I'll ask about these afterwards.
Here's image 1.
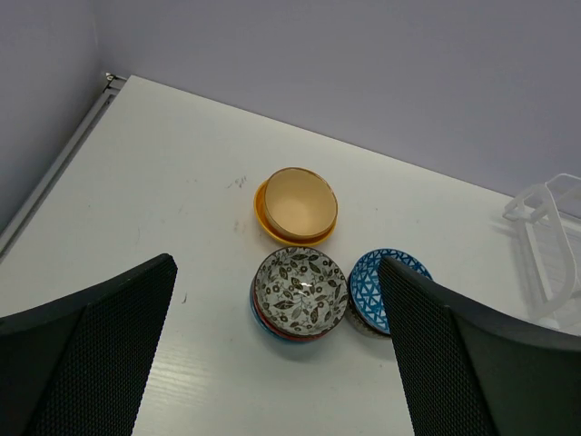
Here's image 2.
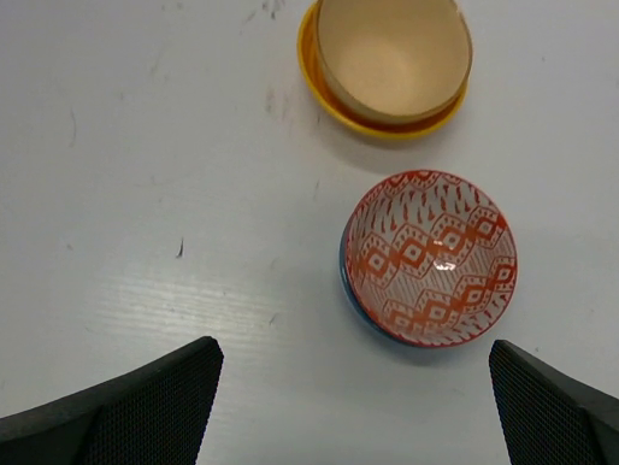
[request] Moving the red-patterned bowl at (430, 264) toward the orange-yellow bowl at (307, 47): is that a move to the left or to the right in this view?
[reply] left
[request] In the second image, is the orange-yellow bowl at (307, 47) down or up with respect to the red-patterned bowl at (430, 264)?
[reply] up
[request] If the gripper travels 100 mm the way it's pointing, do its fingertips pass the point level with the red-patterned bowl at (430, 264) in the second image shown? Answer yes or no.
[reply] no
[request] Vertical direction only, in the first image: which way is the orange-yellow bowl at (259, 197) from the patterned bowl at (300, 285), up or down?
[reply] up
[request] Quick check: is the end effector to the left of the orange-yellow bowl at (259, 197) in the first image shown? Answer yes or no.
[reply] no
